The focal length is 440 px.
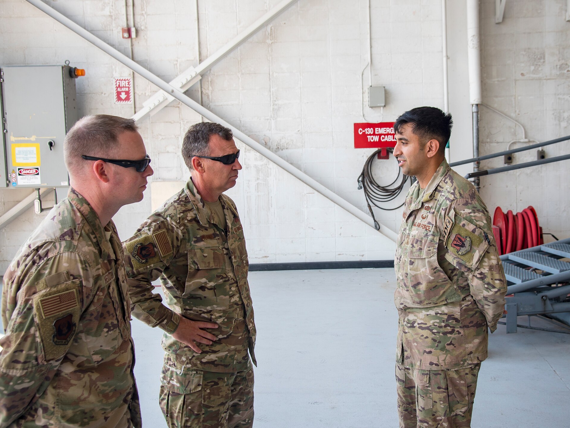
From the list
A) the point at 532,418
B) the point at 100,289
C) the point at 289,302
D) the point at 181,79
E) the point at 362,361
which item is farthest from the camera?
the point at 181,79

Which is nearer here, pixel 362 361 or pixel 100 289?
pixel 100 289

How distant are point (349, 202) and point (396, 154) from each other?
14.4ft

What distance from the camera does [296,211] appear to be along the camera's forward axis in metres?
6.36

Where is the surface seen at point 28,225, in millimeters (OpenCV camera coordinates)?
(-3703, 164, 6395)

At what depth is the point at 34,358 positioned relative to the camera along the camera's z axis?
104cm

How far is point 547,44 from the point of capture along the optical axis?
6047 mm

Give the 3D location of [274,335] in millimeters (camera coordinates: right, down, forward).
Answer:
(-96, 1080, 3923)

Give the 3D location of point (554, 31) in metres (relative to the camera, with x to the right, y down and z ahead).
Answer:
(3.70, -2.51, 6.03)

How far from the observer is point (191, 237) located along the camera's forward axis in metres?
1.82

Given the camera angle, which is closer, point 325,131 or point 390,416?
point 390,416

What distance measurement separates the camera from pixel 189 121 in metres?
6.30

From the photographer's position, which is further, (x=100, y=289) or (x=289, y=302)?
(x=289, y=302)

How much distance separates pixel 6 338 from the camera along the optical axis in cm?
103

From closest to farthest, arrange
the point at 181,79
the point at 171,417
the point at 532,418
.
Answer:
the point at 171,417
the point at 532,418
the point at 181,79

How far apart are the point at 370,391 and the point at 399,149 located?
1.73 meters

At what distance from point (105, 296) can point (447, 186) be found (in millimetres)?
1396

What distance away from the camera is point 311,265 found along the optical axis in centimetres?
638

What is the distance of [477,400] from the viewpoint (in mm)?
2750

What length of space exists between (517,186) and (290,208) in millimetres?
3232

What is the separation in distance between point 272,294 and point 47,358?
419 centimetres

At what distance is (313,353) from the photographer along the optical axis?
354cm

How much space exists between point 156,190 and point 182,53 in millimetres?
1978
